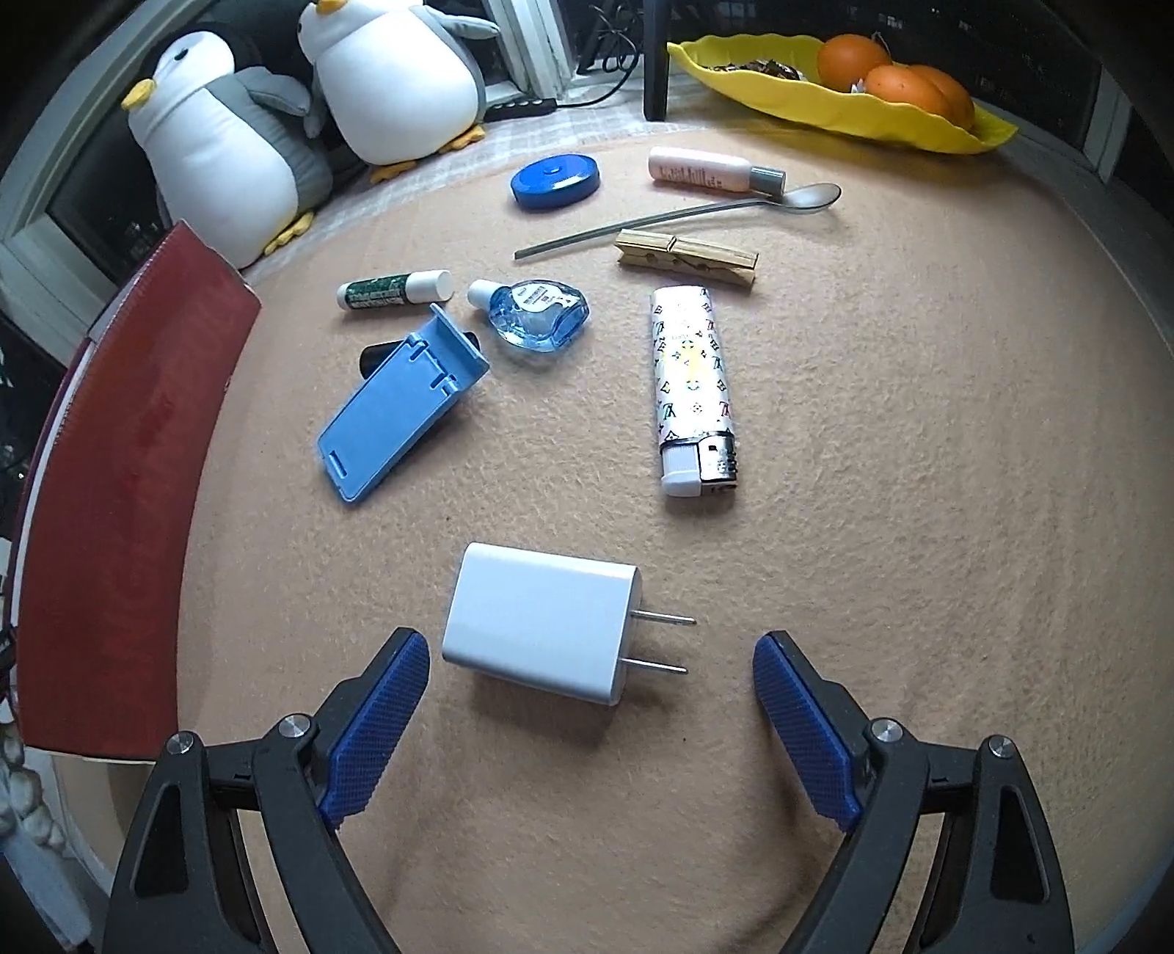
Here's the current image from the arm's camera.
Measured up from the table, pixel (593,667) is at 2.3 centimetres.
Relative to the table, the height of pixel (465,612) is 2.3 centimetres.
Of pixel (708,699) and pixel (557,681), pixel (557,681) is higher.
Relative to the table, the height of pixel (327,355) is 0.0 centimetres.
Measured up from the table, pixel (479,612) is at 2.3 centimetres.
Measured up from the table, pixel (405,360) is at 1.8 centimetres.
